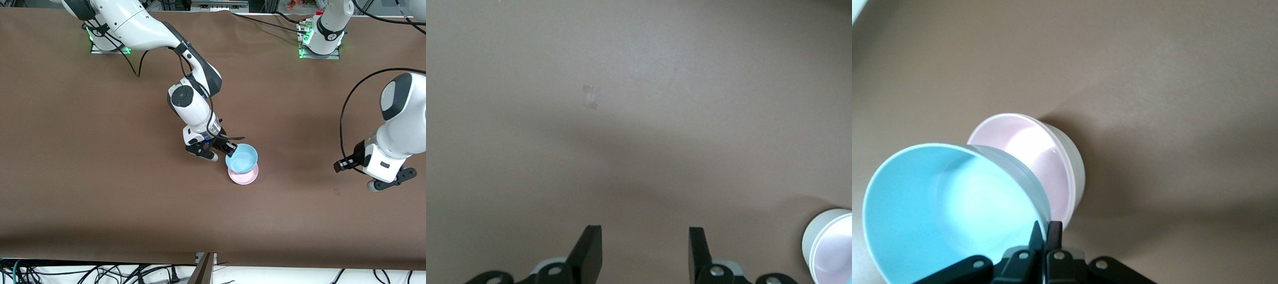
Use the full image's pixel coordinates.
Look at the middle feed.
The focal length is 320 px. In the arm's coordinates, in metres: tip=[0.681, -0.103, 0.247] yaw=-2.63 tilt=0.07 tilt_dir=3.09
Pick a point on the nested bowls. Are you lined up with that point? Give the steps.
Nested bowls: at (850, 250)
Where the gripper would land: (645, 146)
Offset right in the image ~ 0.281 m
Offset up in the image ~ -0.155 m
Image right, in the arm's axes = (cos(yaw), sin(yaw)) = (cos(-2.63), sin(-2.63)) = (-0.872, -0.490)
Image up, in the arm's axes = (-sin(yaw), cos(yaw)) = (0.490, -0.872)
Move = offset right * image right + offset up * image up = 0.281 * (-0.872, -0.490) + (-0.155) * (0.490, -0.872) = (-0.321, -0.003) m
Goal = tip + move = (0.681, -0.103) + (-0.321, -0.003) = (0.360, -0.106) m
Distance to move = sqrt((-0.321)**2 + (-0.003)**2) = 0.321 m
Lined up (within 0.02 m)? 0.321 >= 0.02, so no
